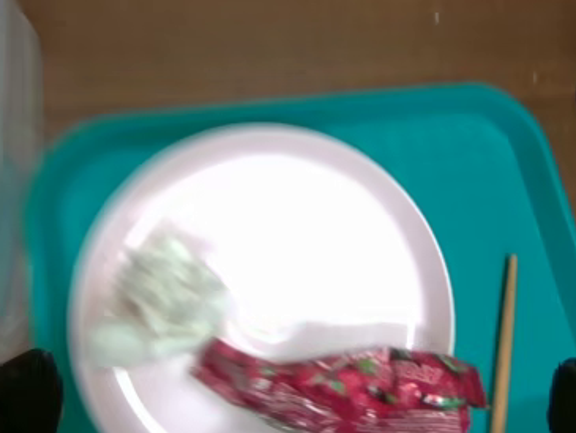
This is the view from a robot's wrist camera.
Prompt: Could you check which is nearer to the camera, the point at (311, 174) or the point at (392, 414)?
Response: The point at (392, 414).

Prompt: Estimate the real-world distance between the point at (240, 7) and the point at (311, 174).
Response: 12.2 centimeters.

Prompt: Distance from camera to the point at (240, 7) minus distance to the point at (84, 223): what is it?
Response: 5.5 centimeters.

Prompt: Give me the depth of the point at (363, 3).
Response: 33.7 centimeters.

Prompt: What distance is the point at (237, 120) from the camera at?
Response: 28.5 centimeters.

